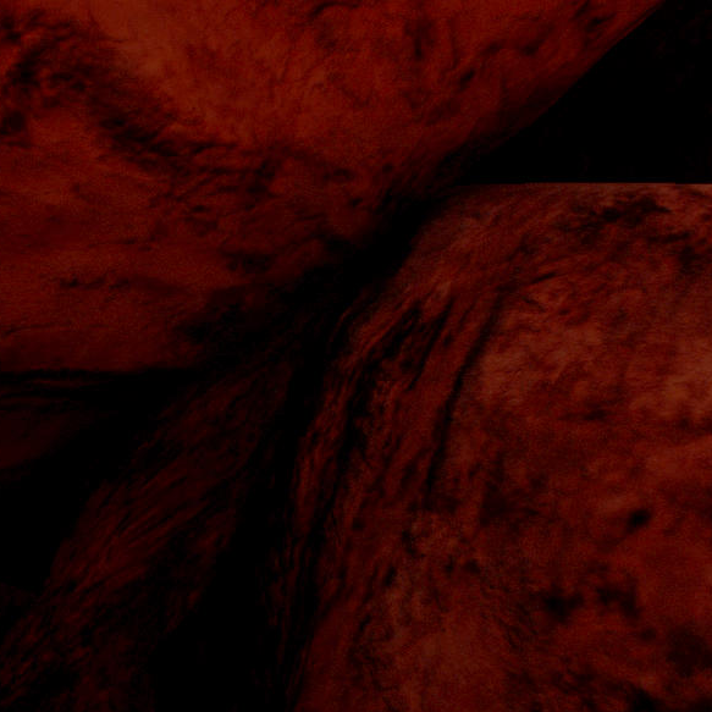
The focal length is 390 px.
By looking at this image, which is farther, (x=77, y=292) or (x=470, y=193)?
(x=470, y=193)

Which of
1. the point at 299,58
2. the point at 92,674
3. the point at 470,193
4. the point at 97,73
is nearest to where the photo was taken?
the point at 97,73

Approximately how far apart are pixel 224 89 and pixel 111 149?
61 centimetres

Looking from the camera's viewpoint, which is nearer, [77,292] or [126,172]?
[126,172]

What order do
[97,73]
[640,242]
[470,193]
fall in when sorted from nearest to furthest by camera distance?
[97,73] < [640,242] < [470,193]

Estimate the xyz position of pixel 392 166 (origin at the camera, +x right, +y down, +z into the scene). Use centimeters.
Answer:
(26, -132, 275)

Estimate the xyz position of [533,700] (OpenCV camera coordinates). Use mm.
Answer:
(543, 1055, 1171)

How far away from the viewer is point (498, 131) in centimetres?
321

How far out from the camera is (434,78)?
2.40 meters

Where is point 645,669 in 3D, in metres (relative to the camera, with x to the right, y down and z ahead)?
(0.85, 0.93, 1.12)

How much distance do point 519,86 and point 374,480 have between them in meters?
2.90

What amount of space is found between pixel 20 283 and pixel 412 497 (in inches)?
98.8

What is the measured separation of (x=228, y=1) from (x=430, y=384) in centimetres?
186

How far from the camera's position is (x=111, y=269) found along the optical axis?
2.45 meters

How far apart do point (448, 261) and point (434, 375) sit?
1048 mm

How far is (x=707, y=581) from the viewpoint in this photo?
1.18 m

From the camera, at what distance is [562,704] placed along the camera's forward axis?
114 centimetres

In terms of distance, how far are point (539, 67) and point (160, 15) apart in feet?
7.87

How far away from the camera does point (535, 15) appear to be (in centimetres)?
232

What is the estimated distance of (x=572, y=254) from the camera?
7.40ft

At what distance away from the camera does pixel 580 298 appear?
6.58ft

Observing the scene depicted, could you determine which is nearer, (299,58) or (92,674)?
(299,58)

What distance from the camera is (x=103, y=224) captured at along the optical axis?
2231mm
